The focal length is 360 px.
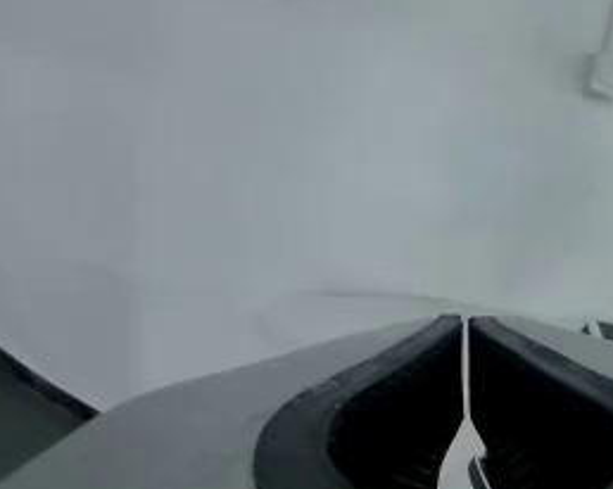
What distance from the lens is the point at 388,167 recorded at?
0.712 meters

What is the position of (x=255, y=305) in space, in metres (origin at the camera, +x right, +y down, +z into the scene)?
(-0.116, 0.136, 0.883)

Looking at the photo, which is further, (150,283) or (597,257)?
(150,283)

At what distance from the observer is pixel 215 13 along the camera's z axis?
71.5 cm

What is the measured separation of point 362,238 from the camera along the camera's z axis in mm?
772

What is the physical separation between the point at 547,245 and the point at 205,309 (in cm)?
80.0

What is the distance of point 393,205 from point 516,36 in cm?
44.8

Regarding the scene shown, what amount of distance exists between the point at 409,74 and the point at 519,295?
55.1 cm

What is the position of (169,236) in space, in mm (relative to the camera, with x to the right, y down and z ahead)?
(-315, -11, 893)

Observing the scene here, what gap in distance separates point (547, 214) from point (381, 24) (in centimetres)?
54.9

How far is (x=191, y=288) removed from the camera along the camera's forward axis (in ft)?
3.012

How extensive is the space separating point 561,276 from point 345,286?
1.607ft

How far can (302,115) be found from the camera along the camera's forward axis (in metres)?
0.727

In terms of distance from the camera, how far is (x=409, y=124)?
0.675 m

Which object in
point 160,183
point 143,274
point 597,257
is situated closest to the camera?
point 597,257

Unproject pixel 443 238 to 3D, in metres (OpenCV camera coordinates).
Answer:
(0.279, -0.004, 0.729)

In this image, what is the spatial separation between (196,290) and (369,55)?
25.97 inches

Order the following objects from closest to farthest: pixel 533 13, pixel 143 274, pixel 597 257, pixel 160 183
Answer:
pixel 533 13 < pixel 597 257 < pixel 160 183 < pixel 143 274

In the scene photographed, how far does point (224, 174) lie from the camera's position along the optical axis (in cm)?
81.0

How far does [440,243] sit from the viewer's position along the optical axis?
73.4 cm

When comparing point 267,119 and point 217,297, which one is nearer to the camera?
point 267,119

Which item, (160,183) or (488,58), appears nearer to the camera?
(488,58)

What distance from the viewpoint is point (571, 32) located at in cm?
51.6
